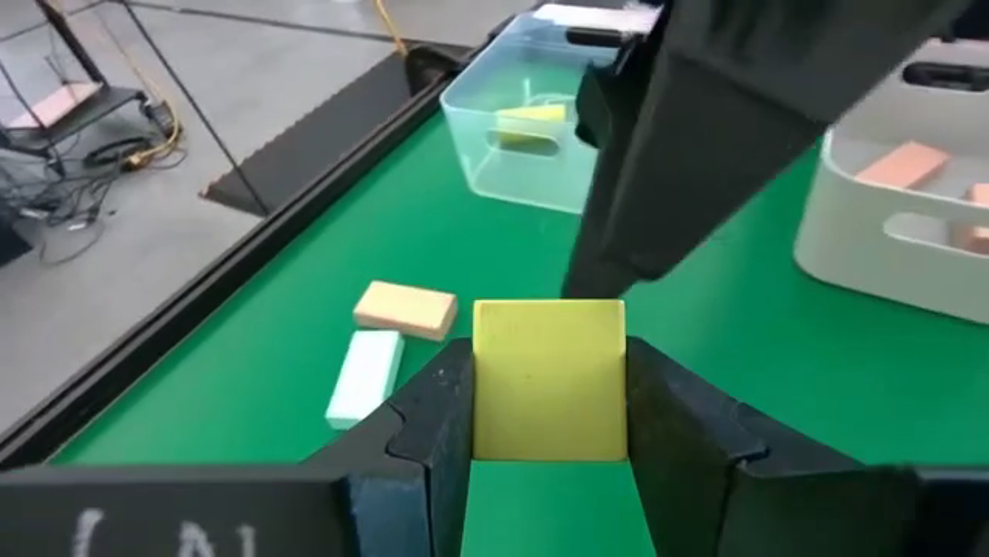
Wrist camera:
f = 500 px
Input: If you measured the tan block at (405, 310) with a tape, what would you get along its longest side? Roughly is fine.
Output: 0.07 m
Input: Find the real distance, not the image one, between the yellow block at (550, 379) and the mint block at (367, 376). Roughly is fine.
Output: 0.22 m
